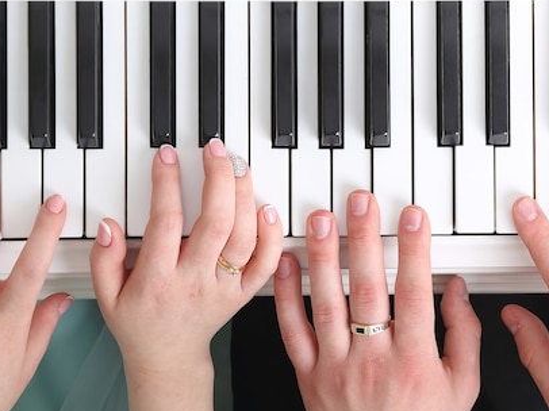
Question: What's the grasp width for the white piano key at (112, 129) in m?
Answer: About 0.026 m

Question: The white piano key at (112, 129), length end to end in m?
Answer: About 0.140 m

